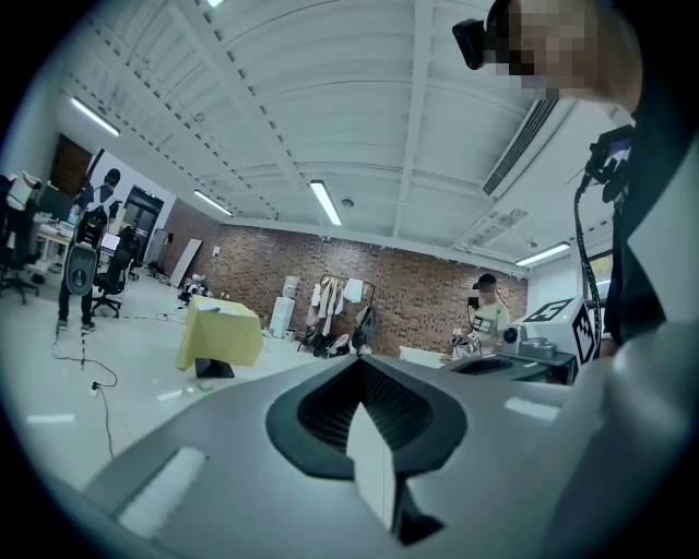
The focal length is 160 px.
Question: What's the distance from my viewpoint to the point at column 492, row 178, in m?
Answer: The camera is 1.299m from the point at column 492, row 178.

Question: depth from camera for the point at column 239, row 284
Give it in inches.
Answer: Roughly 152.6in.

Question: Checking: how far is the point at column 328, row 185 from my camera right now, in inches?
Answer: Approximately 102.5in.

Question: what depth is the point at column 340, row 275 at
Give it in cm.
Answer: 355.5cm or so.

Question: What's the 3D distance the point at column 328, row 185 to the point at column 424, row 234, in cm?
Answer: Somewhere around 223.3cm.

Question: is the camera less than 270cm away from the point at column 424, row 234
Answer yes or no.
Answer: No.

